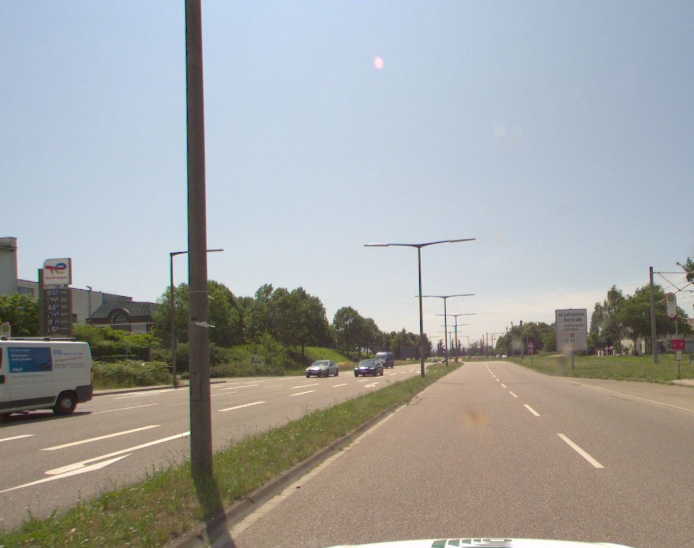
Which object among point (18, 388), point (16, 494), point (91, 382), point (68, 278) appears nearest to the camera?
point (16, 494)

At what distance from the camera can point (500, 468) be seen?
6.17m

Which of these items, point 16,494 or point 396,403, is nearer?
point 16,494

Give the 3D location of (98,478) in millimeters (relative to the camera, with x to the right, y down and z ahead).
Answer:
(-3111, 2667, 7017)

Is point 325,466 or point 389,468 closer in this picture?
point 389,468

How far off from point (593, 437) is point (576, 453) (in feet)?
5.47

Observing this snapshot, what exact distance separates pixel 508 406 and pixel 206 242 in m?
10.9

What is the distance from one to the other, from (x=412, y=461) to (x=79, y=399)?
1333 cm

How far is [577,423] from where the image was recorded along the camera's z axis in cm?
984

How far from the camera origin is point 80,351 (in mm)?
17147

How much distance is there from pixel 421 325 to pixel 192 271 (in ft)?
86.6

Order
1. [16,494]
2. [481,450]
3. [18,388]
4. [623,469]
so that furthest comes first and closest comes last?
[18,388]
[481,450]
[16,494]
[623,469]

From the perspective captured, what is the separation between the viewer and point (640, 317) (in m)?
69.3

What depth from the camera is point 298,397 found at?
2014 centimetres

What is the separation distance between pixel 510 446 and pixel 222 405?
1249 centimetres

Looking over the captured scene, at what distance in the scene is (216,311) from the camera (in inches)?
2558

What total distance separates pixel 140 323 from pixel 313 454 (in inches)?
2994

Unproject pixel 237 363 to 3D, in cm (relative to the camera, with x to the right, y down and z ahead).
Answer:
(-1007, 888, 5168)

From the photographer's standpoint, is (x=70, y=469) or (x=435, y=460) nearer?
(x=435, y=460)

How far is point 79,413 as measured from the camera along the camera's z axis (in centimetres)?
1683

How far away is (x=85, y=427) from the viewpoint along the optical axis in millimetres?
13036

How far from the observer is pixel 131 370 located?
33.8 m

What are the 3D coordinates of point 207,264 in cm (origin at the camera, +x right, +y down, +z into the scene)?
(-148, -6, 626)
